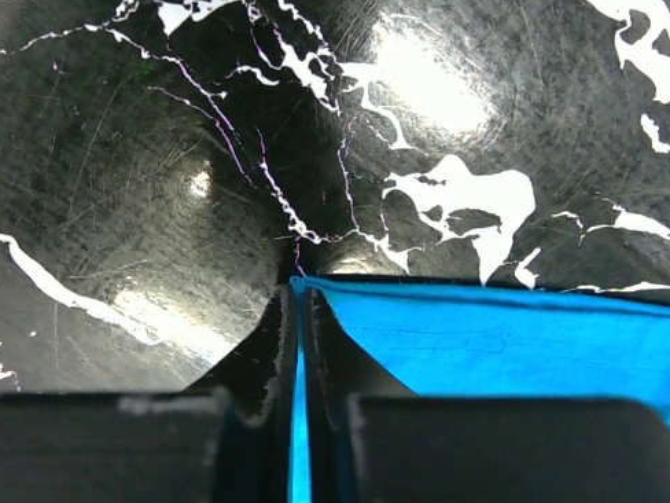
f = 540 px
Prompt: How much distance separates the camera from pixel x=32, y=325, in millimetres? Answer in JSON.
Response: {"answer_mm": 150}

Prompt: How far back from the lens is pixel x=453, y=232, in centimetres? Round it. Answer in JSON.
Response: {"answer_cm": 15}

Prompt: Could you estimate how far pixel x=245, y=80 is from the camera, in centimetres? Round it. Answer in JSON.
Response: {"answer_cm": 12}

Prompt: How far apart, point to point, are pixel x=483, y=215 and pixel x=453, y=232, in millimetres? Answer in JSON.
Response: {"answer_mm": 9}

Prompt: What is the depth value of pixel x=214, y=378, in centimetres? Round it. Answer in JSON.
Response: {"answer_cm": 9}

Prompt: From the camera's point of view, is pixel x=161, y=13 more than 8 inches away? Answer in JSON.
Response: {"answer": false}

